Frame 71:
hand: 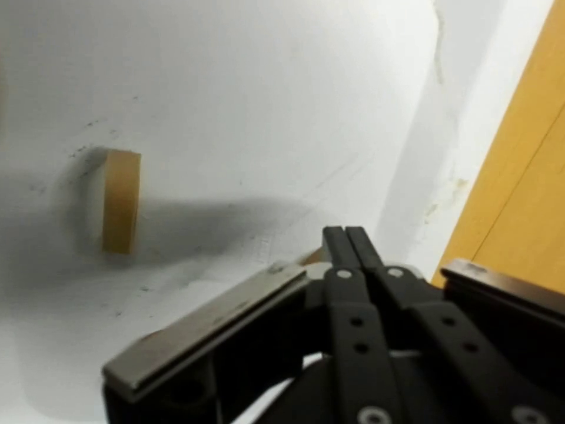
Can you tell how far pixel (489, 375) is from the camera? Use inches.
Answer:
3.1 inches.
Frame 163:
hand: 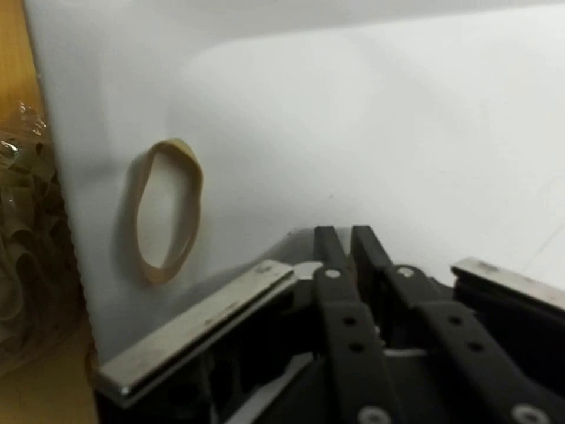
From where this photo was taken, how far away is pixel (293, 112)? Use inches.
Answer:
6.4 inches.
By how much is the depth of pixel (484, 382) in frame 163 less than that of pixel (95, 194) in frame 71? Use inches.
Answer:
4.5 inches.
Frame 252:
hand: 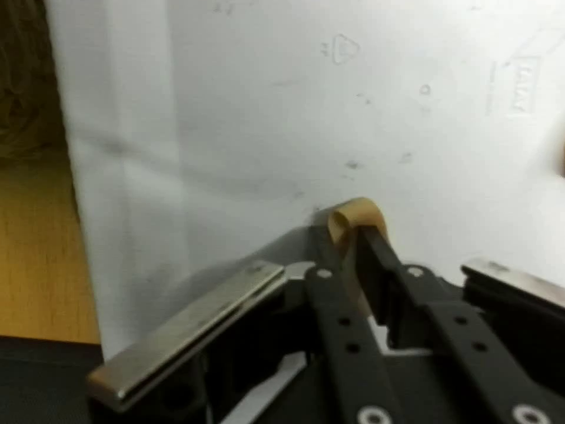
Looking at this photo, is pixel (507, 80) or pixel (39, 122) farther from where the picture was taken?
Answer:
Pixel (39, 122).
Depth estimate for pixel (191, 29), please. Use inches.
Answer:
6.0 inches.
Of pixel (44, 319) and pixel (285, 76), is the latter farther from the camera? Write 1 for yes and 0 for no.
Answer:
0
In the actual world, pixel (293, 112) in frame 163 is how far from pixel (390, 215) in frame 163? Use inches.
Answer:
2.3 inches.
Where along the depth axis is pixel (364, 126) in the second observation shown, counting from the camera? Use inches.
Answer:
6.6 inches.
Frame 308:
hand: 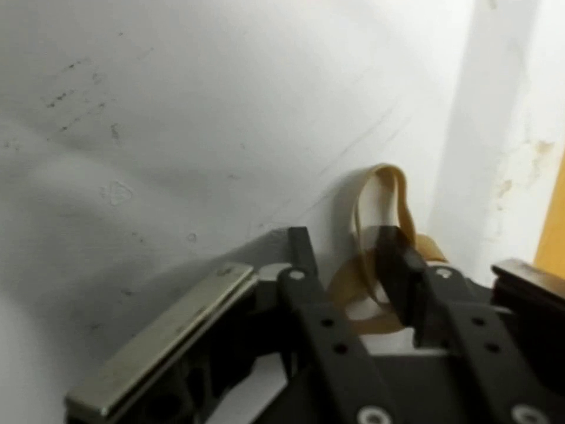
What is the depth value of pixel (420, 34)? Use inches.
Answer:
6.1 inches.
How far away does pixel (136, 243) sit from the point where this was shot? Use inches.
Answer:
6.8 inches.
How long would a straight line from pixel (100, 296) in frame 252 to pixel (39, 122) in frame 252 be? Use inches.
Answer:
5.5 inches.
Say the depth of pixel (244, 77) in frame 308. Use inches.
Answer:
6.2 inches.
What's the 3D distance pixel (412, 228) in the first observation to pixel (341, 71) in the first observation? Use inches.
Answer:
3.7 inches.
